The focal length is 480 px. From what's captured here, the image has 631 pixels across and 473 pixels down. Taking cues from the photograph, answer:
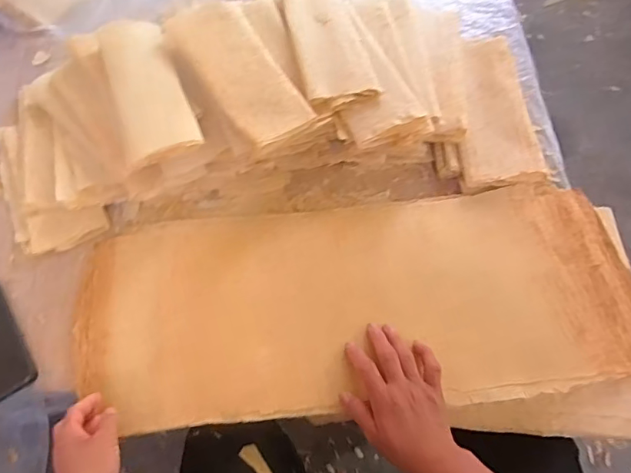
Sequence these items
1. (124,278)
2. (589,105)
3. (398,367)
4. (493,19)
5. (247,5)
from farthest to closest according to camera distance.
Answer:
1. (589,105)
2. (493,19)
3. (247,5)
4. (124,278)
5. (398,367)

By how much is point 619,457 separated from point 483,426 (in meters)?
0.668

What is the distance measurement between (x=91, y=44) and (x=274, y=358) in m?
0.550

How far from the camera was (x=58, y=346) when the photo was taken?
592 mm

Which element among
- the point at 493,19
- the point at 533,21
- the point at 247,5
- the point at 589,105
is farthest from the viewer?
the point at 533,21

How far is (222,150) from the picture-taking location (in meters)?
0.682

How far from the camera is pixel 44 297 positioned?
0.622 metres

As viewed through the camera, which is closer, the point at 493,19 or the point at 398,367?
the point at 398,367

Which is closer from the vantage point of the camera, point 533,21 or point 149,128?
point 149,128

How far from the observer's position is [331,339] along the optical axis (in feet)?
1.973

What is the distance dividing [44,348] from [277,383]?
1.014 ft

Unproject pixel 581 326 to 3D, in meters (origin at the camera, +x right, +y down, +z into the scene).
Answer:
(0.326, 0.114, 0.640)

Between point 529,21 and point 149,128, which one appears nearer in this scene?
point 149,128

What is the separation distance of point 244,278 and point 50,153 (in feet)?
1.234

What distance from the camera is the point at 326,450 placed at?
1.008 metres

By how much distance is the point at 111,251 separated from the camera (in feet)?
2.143

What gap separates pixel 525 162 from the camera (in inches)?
28.82

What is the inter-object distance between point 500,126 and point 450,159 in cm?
9.9

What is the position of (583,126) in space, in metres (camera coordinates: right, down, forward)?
(0.807, -0.333, 1.596)

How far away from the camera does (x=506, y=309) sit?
2.154 ft

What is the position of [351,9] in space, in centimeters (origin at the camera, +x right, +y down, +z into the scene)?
(5.5, -37.1, 81.8)

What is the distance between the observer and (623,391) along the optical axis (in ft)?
2.013

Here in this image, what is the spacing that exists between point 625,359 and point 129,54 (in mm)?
772
